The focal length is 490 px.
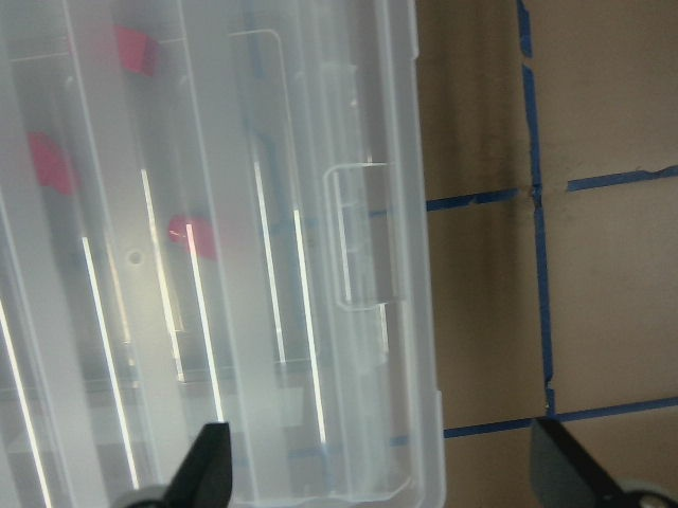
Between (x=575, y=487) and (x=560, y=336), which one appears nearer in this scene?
(x=575, y=487)

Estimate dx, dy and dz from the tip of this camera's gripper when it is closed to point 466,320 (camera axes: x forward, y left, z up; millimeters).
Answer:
(321, -108, -8)

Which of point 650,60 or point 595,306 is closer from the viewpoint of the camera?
point 650,60

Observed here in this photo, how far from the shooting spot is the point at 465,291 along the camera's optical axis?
47.5cm

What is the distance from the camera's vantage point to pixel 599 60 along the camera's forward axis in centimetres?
43.2

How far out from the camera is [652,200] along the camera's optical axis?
45.9cm

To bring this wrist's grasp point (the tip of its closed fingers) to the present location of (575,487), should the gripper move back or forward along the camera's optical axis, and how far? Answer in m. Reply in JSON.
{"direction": "back", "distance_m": 0.043}

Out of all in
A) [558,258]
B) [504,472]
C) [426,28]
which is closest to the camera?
[426,28]

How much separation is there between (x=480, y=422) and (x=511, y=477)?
0.07m

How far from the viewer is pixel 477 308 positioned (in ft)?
1.57

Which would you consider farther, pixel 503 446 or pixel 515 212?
pixel 503 446

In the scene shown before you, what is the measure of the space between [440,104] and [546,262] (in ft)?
0.60

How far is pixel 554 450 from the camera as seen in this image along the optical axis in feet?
0.42

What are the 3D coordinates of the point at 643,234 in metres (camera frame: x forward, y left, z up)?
(0.465, -0.284, 0.016)

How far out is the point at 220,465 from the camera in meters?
0.13

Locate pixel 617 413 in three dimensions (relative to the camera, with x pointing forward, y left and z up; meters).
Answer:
(0.503, -0.280, -0.168)

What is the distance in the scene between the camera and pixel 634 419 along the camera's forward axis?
505 mm

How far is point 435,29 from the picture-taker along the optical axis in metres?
0.42

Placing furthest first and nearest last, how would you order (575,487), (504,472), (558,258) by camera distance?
(504,472), (558,258), (575,487)

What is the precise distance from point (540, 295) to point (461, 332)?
0.278ft

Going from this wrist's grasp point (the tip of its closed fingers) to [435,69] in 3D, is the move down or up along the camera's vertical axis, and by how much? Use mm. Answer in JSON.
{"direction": "up", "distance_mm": 220}

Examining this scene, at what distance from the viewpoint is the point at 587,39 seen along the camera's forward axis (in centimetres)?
42.9

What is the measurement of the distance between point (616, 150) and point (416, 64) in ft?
0.66

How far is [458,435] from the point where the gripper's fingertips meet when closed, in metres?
0.39

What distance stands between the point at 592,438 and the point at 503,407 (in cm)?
10.3

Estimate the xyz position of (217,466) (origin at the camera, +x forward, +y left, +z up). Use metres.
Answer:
(0.130, 0.034, -0.057)

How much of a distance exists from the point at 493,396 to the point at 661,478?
0.699 ft
